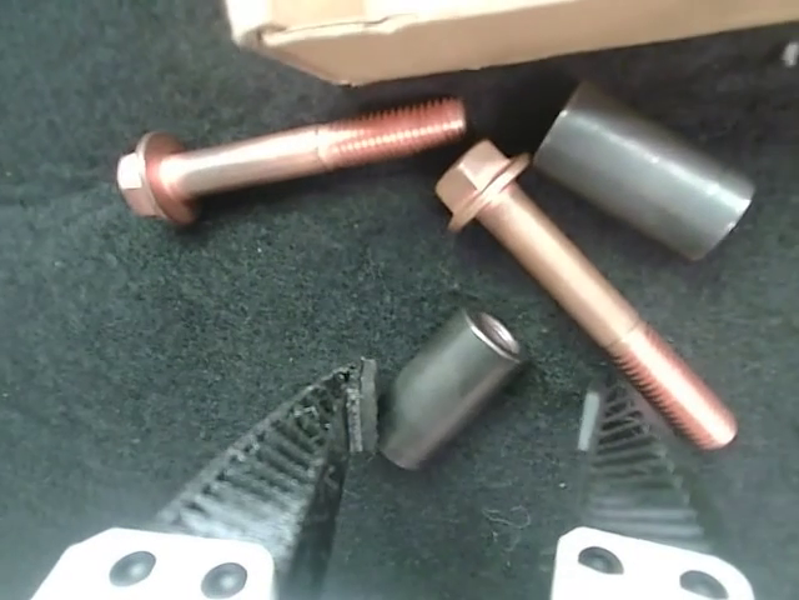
Measure the width of the short grey sleeve from the image. Roughly is fine.
Answer: 2 cm
What does the short grey sleeve measure lengthwise?
A. 19 cm
B. 4 cm
C. 9 cm
D. 2 cm
Answer: B.
